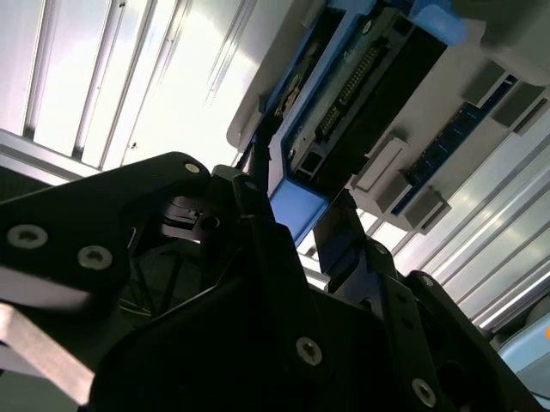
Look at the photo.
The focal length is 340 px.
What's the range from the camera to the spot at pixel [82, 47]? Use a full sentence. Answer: The picture puts the spot at pixel [82, 47] at a depth of 25 centimeters.
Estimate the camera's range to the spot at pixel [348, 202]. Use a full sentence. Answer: Measured from the camera, the spot at pixel [348, 202] is 15 centimeters away.
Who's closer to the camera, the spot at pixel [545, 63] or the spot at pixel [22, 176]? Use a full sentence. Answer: Of the spot at pixel [545, 63] and the spot at pixel [22, 176], the camera is closer to the spot at pixel [545, 63].
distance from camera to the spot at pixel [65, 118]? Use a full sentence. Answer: The estimated depth of the spot at pixel [65, 118] from the camera is 28 centimeters.
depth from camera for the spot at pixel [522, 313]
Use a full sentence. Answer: Along the camera's viewing axis, the spot at pixel [522, 313] is 41 centimeters out.
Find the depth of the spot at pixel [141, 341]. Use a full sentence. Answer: From the viewpoint of this photo, the spot at pixel [141, 341] is 6 centimeters away.
